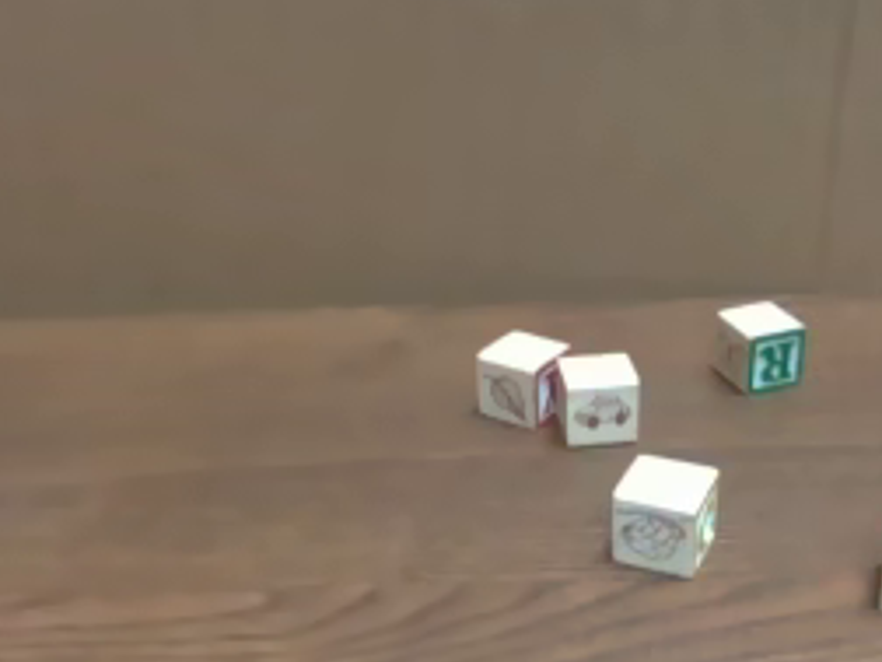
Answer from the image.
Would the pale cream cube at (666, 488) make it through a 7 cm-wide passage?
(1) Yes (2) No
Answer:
1
